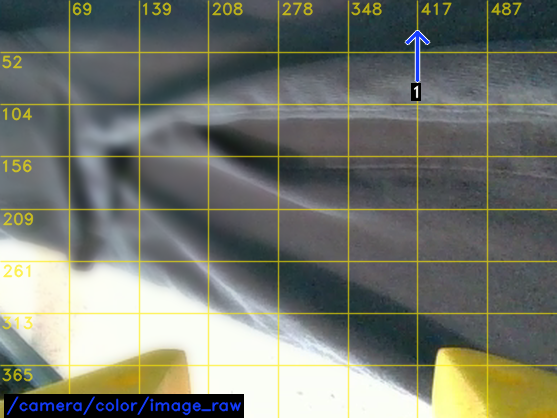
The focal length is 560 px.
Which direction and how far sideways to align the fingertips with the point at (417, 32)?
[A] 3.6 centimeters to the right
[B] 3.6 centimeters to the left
[A]
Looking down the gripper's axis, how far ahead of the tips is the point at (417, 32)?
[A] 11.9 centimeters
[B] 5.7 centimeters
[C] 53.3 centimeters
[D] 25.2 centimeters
[A]
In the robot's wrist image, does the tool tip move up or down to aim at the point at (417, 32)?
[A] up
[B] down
[A]
